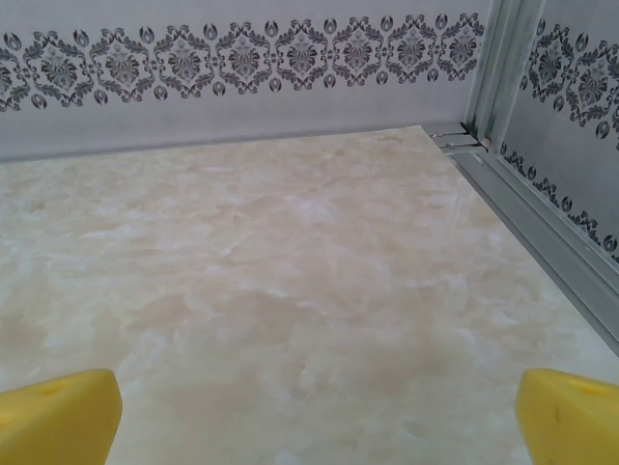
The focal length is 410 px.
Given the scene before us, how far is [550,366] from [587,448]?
186 millimetres

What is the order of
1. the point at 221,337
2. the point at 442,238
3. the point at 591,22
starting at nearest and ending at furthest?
the point at 221,337
the point at 442,238
the point at 591,22

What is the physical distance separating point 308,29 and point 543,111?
0.25 meters

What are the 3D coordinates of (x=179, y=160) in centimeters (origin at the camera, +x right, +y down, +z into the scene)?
(-12.4, -6.9, 39.2)

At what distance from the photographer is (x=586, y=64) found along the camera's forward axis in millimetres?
346

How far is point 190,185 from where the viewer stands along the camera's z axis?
1.173ft

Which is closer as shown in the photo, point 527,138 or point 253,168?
point 253,168

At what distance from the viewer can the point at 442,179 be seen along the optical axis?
1.235 ft

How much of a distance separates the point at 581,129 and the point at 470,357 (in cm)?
26.0

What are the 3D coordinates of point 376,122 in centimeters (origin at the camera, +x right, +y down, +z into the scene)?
(8.0, -12.9, 48.0)

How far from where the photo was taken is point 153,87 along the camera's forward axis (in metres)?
0.41

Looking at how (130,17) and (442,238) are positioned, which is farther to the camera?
(130,17)

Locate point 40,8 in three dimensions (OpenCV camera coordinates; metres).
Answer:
(-0.235, -0.196, 0.360)

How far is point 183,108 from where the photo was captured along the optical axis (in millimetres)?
431

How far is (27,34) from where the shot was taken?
1.212ft

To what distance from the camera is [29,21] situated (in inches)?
14.31

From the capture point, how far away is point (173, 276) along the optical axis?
27.1 cm

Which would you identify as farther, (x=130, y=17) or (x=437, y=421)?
(x=130, y=17)

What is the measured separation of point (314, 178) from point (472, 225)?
14.2 cm

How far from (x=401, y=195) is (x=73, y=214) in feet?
0.88

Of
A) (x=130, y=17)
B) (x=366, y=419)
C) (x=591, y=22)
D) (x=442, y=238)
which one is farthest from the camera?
(x=130, y=17)

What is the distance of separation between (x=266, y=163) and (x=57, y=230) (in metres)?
0.18

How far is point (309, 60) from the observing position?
424 mm
